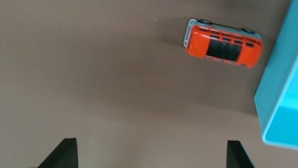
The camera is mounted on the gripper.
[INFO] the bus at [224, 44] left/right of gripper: Right
